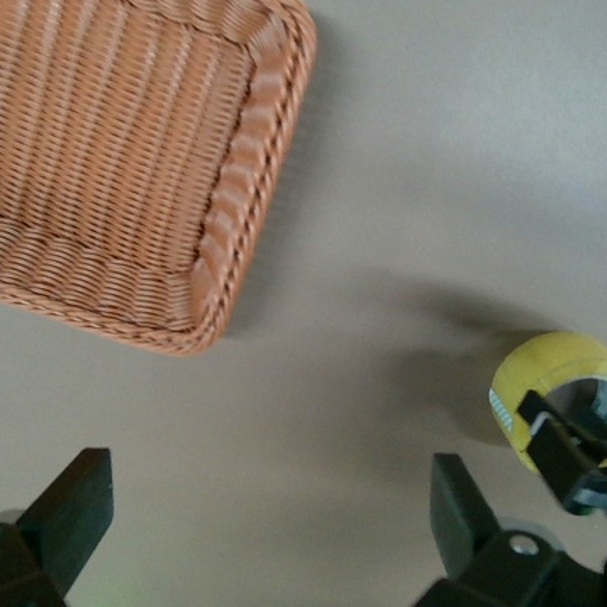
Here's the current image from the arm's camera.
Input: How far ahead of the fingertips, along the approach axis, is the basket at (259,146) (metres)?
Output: Approximately 0.183 m.
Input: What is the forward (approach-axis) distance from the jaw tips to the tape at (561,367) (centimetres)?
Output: Approximately 23.8 cm.
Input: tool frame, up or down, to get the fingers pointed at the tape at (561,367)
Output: Down.
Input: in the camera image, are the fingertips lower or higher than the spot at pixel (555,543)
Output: Higher.
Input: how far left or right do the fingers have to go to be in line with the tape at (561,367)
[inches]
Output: Right: 7.9 in.
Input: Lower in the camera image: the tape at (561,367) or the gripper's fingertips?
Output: The gripper's fingertips.
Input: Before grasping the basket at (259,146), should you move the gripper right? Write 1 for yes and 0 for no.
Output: 0
